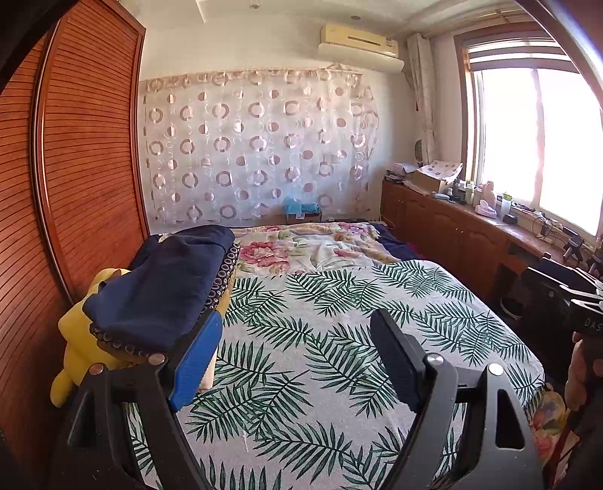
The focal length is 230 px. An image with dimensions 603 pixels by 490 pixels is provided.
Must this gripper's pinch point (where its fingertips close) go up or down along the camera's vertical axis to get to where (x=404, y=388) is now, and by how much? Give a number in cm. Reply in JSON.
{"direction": "down", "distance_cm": 1.8}

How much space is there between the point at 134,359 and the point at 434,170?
2183 mm

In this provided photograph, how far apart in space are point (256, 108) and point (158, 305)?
6.290ft

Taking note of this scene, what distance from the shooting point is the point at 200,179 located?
6.047ft

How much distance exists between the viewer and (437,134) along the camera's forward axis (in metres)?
1.686

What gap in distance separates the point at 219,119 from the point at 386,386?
6.760 feet

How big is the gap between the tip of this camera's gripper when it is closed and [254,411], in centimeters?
18.6

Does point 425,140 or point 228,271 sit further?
point 425,140

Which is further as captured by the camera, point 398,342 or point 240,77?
point 240,77

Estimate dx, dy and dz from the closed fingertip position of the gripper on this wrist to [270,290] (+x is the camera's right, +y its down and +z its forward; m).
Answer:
(-0.051, 0.038, 0.322)

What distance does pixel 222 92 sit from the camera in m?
1.548

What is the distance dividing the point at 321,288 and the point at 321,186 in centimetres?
175.8

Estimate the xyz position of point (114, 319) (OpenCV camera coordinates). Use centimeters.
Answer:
(-23.6, 8.6, 22.6)

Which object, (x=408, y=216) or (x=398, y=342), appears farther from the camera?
(x=408, y=216)

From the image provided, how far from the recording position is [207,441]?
0.183 metres

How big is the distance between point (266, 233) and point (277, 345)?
109.5cm

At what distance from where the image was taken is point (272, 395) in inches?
9.77

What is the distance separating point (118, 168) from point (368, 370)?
1.167m

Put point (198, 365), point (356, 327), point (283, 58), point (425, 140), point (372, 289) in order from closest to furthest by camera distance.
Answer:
point (198, 365), point (356, 327), point (372, 289), point (283, 58), point (425, 140)

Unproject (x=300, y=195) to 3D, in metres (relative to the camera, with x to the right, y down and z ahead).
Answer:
(0.037, -0.534, 2.067)

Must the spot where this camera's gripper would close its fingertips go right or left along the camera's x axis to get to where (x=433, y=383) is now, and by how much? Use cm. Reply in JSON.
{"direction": "right", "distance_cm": 4.9}

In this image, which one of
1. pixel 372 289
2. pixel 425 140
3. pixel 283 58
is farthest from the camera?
pixel 425 140

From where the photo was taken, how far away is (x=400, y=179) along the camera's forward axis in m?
1.920

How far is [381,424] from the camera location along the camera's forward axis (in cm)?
20.2

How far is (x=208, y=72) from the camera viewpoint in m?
1.434

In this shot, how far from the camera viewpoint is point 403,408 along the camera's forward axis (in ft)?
0.713

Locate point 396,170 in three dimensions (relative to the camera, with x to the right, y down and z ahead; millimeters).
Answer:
(957, -797, 1979)
